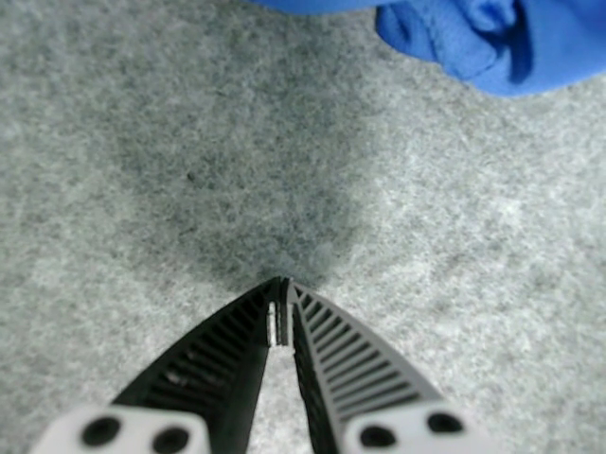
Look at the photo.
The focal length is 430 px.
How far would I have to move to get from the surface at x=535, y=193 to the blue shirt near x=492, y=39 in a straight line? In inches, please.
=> 2.0 inches.
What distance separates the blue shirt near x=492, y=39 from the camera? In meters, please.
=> 0.099 meters.
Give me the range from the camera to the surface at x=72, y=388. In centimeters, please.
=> 12.2 centimeters.
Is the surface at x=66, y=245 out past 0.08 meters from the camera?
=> Yes.
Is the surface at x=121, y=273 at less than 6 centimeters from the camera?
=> No.
